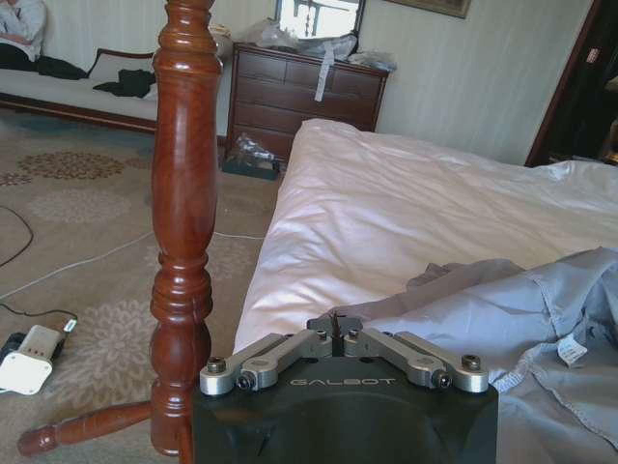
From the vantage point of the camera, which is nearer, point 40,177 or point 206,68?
point 206,68

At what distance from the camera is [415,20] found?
10.323ft

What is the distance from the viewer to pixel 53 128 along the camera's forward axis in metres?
3.08

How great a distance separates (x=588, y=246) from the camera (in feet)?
2.45

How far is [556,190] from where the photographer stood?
1.25 metres

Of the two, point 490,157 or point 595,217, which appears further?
point 490,157

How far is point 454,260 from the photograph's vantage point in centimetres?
57.3

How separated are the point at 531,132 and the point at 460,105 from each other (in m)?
0.74

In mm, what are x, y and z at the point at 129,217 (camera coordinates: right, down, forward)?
(-912, -99, 1910)

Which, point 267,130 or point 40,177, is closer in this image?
point 40,177

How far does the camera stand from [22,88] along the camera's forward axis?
2666mm

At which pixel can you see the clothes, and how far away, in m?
(541, 310), 0.335 m

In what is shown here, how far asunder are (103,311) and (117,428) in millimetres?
548

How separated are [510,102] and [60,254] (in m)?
3.62

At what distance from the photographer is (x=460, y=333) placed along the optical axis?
0.977 feet

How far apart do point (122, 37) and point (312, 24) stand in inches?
63.44

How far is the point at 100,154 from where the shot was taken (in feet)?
8.90

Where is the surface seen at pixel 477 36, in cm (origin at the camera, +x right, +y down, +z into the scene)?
(140.9, -169.4, 319.4)
